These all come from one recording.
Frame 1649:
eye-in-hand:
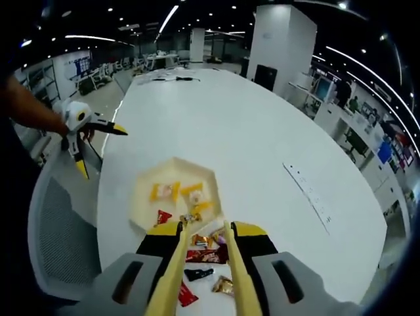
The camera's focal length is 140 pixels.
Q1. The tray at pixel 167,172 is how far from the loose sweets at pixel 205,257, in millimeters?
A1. It comes to 226 millimetres.

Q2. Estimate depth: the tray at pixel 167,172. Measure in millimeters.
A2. 353 millimetres.

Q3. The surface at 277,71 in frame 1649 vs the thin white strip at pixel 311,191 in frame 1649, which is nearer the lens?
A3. the thin white strip at pixel 311,191 in frame 1649

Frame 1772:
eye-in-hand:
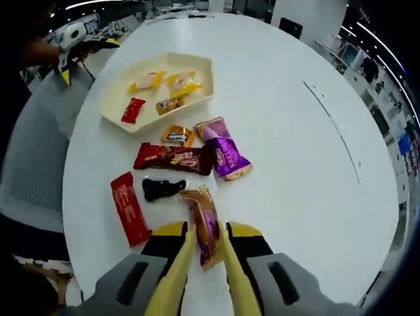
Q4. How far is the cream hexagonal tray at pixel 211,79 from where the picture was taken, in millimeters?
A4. Approximately 185 millimetres.

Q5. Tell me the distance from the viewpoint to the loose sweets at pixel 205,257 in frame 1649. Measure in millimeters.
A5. 218 millimetres, roughly.

